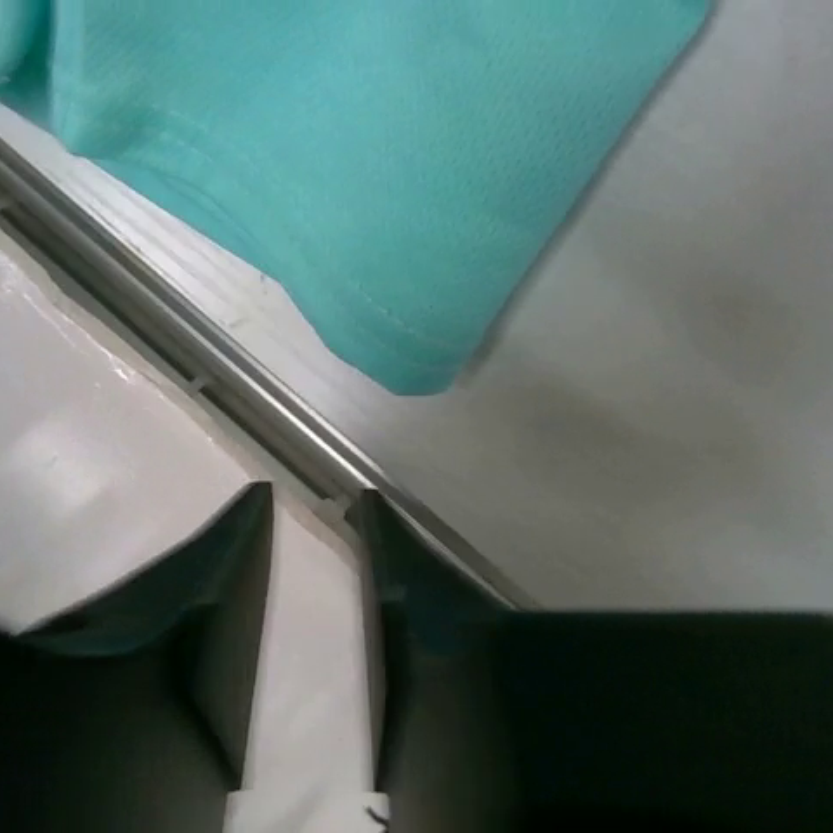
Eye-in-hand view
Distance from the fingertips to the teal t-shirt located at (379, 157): 7 cm.
